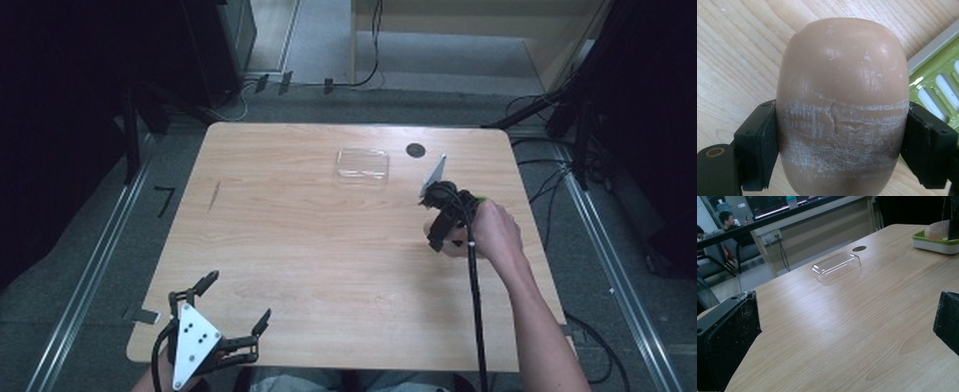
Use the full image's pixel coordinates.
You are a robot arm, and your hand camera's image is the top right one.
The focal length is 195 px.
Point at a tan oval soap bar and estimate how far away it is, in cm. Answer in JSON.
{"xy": [843, 111], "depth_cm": 6.8}
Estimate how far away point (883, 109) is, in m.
0.070
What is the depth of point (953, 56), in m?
0.154
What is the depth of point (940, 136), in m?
0.067
